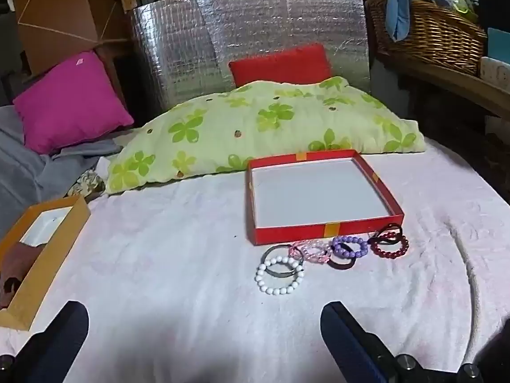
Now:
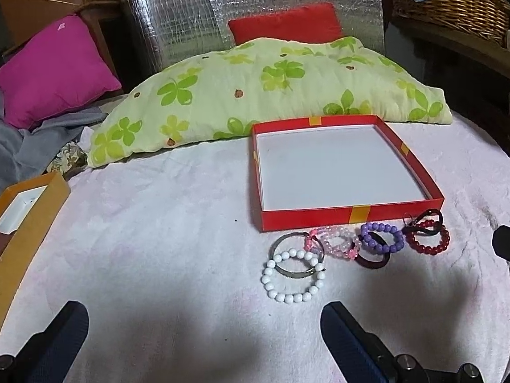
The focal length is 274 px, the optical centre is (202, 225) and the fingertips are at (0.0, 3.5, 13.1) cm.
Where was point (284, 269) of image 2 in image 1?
[273, 271]
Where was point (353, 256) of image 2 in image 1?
[325, 260]
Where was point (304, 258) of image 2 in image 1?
[288, 262]
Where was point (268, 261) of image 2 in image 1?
[260, 265]
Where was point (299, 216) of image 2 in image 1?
[285, 232]
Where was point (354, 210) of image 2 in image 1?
[327, 226]
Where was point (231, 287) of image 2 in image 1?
[232, 285]
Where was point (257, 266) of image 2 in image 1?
[252, 269]
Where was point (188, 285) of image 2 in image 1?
[198, 284]
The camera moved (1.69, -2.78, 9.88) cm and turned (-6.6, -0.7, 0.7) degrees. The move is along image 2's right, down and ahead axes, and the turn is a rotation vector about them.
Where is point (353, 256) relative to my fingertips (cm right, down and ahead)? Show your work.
Same point in image 1: (325, 260)
Lens distortion: noticeable, but triangulation still works here
With the camera's turn undone = (325, 260) rotated by (6.6, 0.7, -0.7) degrees = (328, 227)
Disparity in y = 227 - 256 = -29 px
Pixels from centre = 227 - 225 = 2 px
Depth = (focal length · move down - pixels from centre · move ahead) / disparity = (274 · (-2.78) - 2 · 9.88) / (-29) = (-761.72 - 19.76) / (-29) = -781.48 / (-29) = 26.9 cm
Right of the camera ≈ 16.7 cm
Down from the camera ≈ 3.4 cm
From the fingertips = (right, down, depth) - fingertips = (16.7, 3.4, 26.9) - (0.0, 3.5, 13.1) = (16.7, -0.1, 13.8) cm
Would the fingertips close on that exact spot? no
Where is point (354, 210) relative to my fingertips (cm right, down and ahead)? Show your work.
Same point in image 1: (327, 226)
Lens distortion: too large to triangulate
Estimated depth ≈ 29.7 cm
Right of the camera ≈ 18.6 cm
Down from the camera ≈ -1.9 cm
From the fingertips = (right, down, depth) - fingertips = (18.6, -1.9, 29.7) - (0.0, 3.5, 13.1) = (18.6, -5.4, 16.6) cm
Would the fingertips close on that exact spot? no
